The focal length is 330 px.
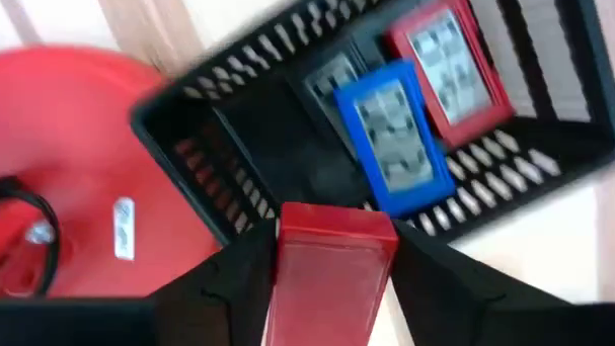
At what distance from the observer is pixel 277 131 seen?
170 mm

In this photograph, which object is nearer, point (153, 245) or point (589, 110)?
point (589, 110)

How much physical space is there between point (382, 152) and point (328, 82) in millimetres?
44

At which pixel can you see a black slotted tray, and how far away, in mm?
(220, 124), 165 mm

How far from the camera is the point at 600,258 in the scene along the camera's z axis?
0.206 metres

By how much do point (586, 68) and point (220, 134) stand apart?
15.1 cm

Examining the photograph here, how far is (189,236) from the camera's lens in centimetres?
16.1

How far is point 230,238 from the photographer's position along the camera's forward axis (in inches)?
5.31

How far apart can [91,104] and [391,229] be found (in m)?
0.139

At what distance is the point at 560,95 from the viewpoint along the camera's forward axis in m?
0.134

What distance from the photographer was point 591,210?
19.5 cm

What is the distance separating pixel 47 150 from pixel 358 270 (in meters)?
0.151

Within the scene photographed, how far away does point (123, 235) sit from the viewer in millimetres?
161

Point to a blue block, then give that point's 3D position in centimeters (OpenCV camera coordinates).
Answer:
(392,135), at (3.8, -1.7, 14.6)

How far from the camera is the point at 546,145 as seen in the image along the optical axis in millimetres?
141

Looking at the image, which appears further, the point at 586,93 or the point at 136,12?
the point at 136,12

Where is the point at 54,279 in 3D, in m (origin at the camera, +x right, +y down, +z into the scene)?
(-0.107, 0.045, 0.135)

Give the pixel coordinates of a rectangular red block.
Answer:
(333, 276)

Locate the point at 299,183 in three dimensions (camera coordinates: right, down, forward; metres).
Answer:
(-0.004, 0.006, 0.178)

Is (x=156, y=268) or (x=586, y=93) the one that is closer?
(x=586, y=93)
